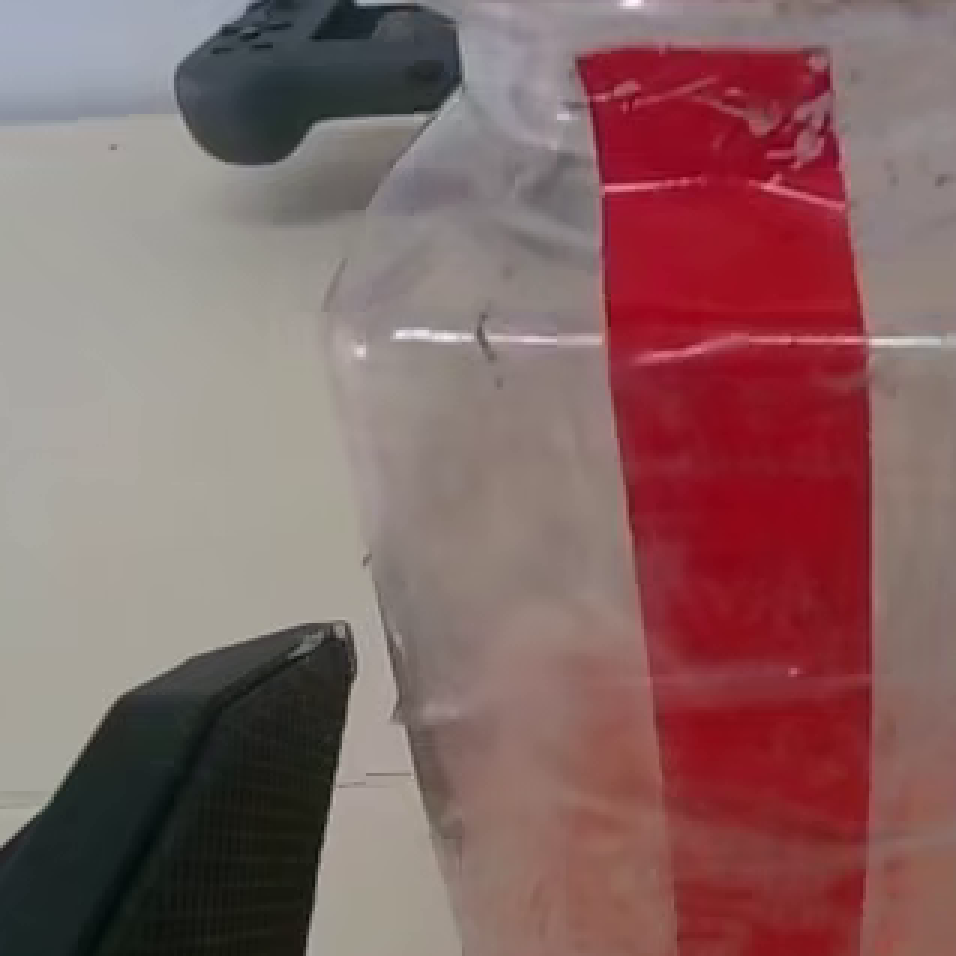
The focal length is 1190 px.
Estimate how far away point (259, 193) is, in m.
0.40
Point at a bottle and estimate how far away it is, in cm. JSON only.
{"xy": [690, 672], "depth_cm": 6.7}
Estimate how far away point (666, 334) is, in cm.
6.7
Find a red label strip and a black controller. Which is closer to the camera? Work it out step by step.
Red label strip: at (735, 334), depth ≈ 6.9 cm
Black controller: at (310, 55), depth ≈ 34.8 cm
Compare the depths: 6.9 < 34.8
Closer: red label strip
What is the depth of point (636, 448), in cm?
6.2
